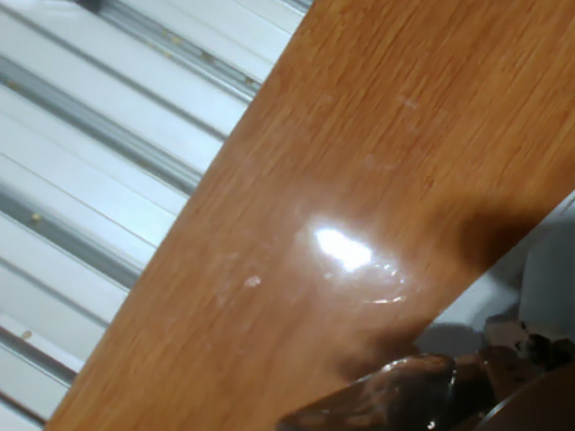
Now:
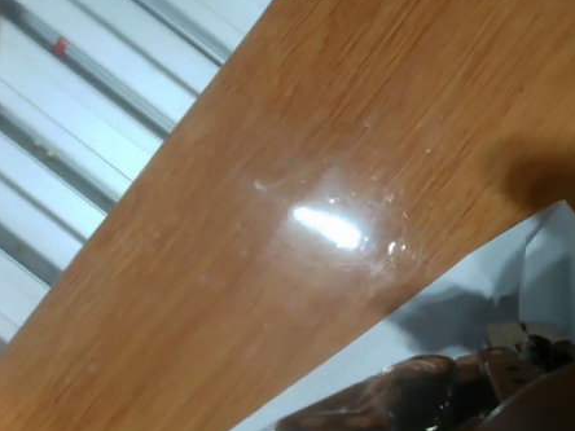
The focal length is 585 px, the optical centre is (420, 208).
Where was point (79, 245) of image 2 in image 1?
[219, 143]
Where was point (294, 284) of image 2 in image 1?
[471, 157]
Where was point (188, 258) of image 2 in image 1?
[347, 142]
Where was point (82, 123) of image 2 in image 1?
[208, 6]
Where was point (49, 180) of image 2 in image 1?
[177, 74]
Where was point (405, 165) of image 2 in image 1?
out of view
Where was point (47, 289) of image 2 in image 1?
[186, 197]
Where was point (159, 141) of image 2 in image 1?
[299, 16]
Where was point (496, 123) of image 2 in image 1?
out of view
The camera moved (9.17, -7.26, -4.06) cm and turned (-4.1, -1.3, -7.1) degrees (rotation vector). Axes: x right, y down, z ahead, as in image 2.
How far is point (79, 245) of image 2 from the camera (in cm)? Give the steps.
In image 1: (219, 143)
Lens distortion: small
Without the rotation = (219, 143) rotated by (4.1, 1.3, 7.1) degrees = (244, 77)
Parallax in y = 77 - 245 = -168 px
Pixels from centre = 77 - 208 = -131 px
Depth = (focal length * move down - pixels from centre * move ahead) / parallax = (585 * (-7.26) - (-131) * (-4.06)) / (-168) = (-4247.1 - 531.86) / (-168) = -4778.96 / (-168) = 28.4 cm
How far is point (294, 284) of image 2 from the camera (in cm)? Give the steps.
In image 1: (471, 157)
Lens distortion: small
Without the rotation = (471, 157) rotated by (4.1, 1.3, 7.1) degrees = (493, 122)
Parallax in x = 493 - 294 = 199 px
Pixels from centre = 493 - 420 = 73 px
Depth = (focal length * move right - pixels from centre * move ahead) / parallax = (585 * 9.17 - 73 * (-4.06)) / 199 = (5364.45 - (-296.38)) / 199 = 5660.83 / 199 = 28.4 cm
